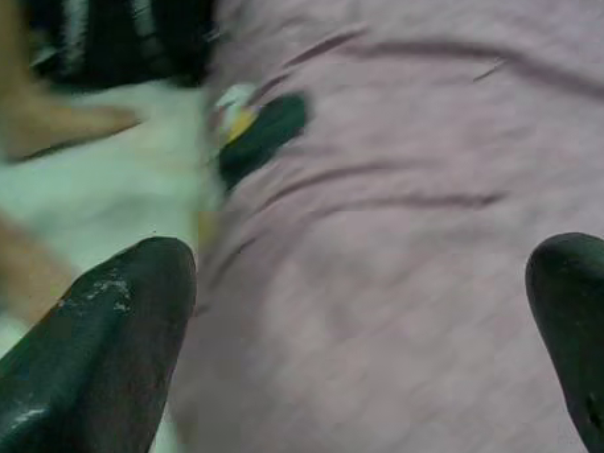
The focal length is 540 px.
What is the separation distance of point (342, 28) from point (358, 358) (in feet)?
0.984

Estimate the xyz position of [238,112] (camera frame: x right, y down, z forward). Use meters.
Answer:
(-0.057, -0.103, 0.494)

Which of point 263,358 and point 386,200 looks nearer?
point 263,358

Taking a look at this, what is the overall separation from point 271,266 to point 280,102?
15.8 centimetres

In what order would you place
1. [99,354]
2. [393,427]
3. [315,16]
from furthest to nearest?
[315,16]
[393,427]
[99,354]

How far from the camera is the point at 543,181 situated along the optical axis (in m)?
0.336

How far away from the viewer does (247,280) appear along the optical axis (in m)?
0.327

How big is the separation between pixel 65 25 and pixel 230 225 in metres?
0.795

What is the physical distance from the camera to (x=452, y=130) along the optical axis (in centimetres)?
37.3

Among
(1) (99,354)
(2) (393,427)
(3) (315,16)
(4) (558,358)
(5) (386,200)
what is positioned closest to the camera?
(1) (99,354)

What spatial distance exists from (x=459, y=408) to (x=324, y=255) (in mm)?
110

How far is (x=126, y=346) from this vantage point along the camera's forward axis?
0.069m

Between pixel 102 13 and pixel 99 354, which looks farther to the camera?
pixel 102 13

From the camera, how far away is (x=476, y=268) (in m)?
0.295

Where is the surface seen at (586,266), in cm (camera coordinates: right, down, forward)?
(4.5, 0.6, 8.2)

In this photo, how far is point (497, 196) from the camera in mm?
328

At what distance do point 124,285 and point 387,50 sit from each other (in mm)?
409

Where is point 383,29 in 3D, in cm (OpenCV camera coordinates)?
(6.9, -16.5, 45.0)

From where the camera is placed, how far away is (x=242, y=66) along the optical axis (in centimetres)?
51.6

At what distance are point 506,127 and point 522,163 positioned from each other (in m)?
0.038

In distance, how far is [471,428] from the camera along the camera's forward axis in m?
0.248

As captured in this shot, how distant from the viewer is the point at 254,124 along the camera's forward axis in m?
0.422

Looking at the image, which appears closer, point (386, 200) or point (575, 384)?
point (575, 384)
